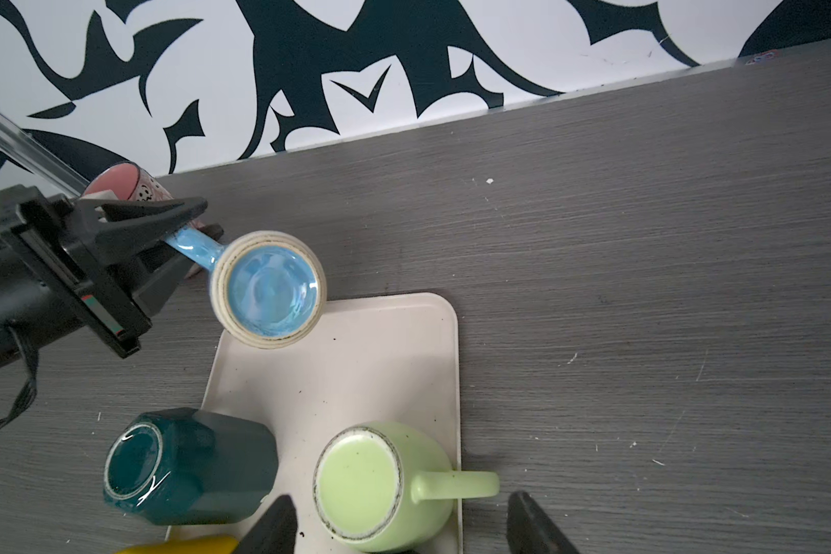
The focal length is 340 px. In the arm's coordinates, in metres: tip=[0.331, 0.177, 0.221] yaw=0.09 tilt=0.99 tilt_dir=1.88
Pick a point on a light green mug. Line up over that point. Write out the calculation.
Light green mug: at (389, 485)
Spot straight below the gripper: (482, 506)
Error right in the image ≈ -0.040 m
Error up in the image ≈ 0.011 m
Image right, in the arm's axes = (cos(yaw), sin(yaw)) = (cos(0.09), sin(0.09)) = (0.996, 0.090)
Image up, in the arm's axes = (-sin(yaw), cos(yaw)) = (-0.090, 0.996)
Move = error right × image right + error up × image up = -0.040 × (0.996, 0.090) + 0.011 × (-0.090, 0.996) = (-0.041, 0.007) m
Goal = tip + move = (0.331, 0.177) + (-0.041, 0.007) = (0.290, 0.184) m
Length of the move = √((-0.041)² + 0.007²) = 0.042 m
Lined up before moving (within 0.02 m)? 0.042 ≥ 0.02, so no
